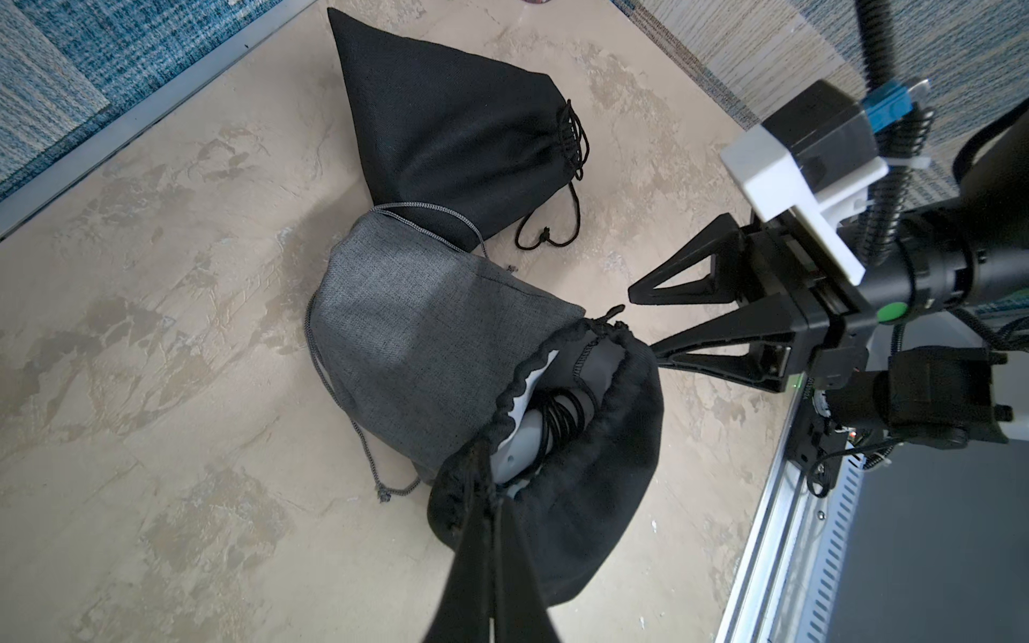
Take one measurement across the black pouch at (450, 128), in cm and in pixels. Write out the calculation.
Physical size ≈ 13.1 cm
Edges: (428, 201), (473, 55)
Size in the image = √((473 − 428)² + (201 − 55)²) = 153 px
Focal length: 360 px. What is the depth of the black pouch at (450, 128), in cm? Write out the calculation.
Depth = focal length × physical size ÷ size in the image = 360 × 13.1 ÷ 153 = 30.8 cm
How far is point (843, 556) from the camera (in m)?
0.42
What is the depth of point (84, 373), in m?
0.27
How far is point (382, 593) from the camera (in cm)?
29.4
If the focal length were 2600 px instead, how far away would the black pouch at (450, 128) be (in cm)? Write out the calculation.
Depth = focal length × physical size ÷ size in the image = 2600 × 13.1 ÷ 153 = 222.6 cm
